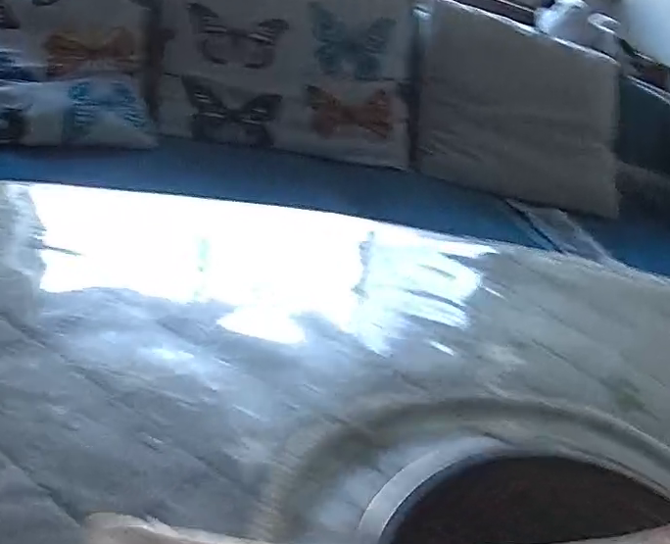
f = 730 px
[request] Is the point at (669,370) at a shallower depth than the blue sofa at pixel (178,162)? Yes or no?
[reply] Yes.
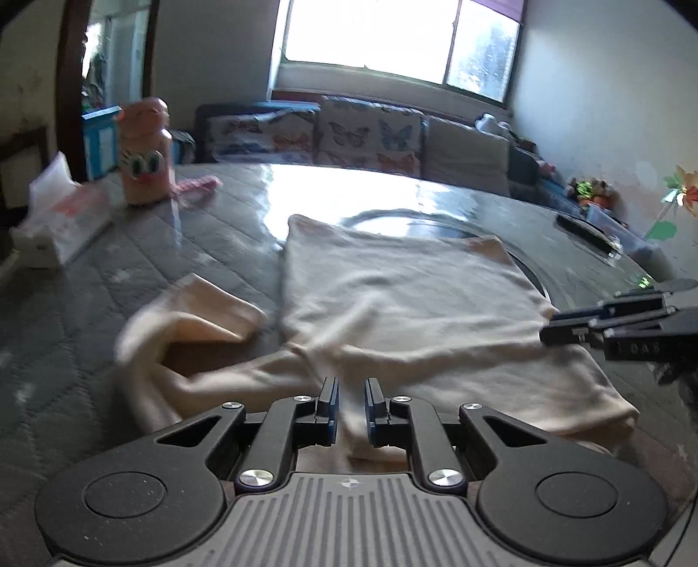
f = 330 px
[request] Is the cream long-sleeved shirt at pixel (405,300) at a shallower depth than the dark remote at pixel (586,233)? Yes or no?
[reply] Yes.
